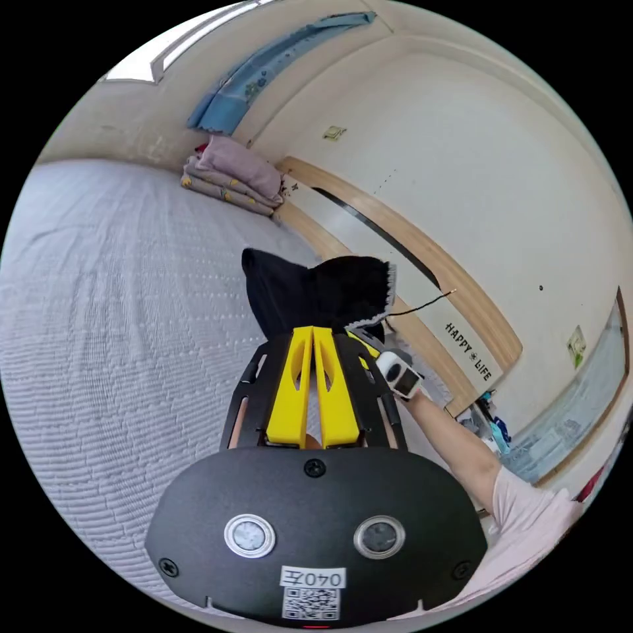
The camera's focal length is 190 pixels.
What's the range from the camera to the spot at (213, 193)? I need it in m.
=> About 0.94 m.
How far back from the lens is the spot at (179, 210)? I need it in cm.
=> About 60 cm.
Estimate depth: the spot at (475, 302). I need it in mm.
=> About 811 mm.
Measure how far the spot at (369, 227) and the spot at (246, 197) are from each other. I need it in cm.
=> About 90 cm.
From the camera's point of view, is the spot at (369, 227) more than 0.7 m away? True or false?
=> True.
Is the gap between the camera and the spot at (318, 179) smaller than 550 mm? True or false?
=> False.
